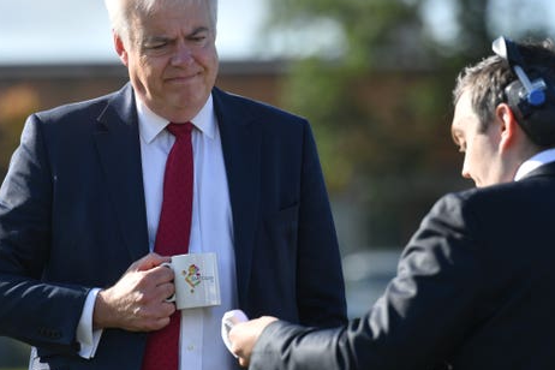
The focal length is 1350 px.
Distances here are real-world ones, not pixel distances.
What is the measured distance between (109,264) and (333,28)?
1570 inches

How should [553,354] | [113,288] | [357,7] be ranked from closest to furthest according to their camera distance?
[553,354], [113,288], [357,7]

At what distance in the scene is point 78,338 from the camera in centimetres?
409

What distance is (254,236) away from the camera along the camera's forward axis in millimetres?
4230

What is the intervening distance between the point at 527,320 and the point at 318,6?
1575 inches

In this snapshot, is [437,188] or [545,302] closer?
[545,302]

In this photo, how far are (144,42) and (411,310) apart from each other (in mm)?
1390

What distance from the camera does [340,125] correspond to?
43782 millimetres

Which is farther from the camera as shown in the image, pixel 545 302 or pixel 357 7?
pixel 357 7

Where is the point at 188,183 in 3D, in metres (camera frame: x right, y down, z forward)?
(-0.28, -0.01, 4.26)

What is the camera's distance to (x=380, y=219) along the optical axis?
44644 mm

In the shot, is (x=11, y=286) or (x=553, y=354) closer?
(x=553, y=354)

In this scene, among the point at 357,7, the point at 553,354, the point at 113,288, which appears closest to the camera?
the point at 553,354

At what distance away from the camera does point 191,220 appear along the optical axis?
424 centimetres

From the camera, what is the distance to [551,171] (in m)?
3.40

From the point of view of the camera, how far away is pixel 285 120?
4.51 metres

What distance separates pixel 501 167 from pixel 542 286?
0.38 metres

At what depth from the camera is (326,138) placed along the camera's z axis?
4331 cm

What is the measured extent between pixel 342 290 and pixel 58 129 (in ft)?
3.49

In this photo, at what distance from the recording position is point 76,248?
4.14m

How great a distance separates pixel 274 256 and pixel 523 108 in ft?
3.73

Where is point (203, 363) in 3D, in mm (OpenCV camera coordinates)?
(-226, 545, 4112)

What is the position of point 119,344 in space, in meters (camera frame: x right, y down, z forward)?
(-0.48, 0.49, 4.11)
